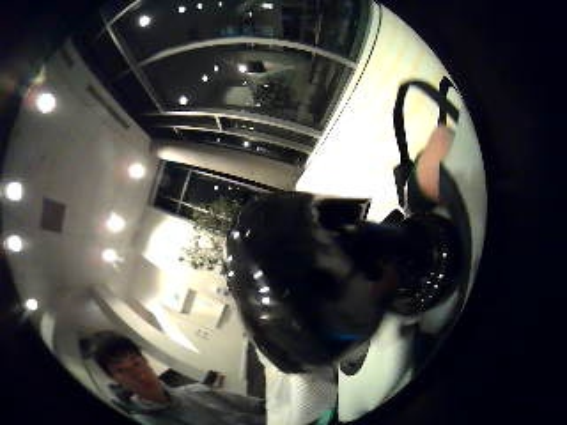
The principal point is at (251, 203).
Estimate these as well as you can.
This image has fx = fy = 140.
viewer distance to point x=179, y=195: 3.6 m
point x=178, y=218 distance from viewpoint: 3.3 m
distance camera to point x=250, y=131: 2.5 m
